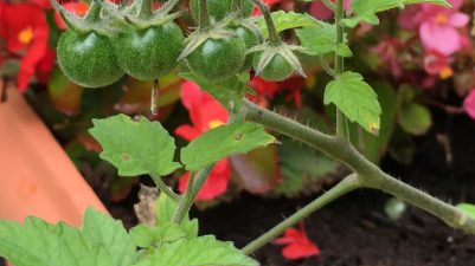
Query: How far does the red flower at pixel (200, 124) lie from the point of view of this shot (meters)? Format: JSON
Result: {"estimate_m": 0.579}
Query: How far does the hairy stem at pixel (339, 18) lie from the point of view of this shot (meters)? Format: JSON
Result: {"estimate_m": 0.422}
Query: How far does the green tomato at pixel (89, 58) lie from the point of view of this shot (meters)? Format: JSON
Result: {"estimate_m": 0.373}
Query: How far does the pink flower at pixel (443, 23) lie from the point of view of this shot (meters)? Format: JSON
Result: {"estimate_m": 0.632}
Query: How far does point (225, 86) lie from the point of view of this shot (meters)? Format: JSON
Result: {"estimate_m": 0.416}
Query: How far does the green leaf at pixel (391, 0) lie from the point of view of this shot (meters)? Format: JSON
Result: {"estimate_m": 0.412}
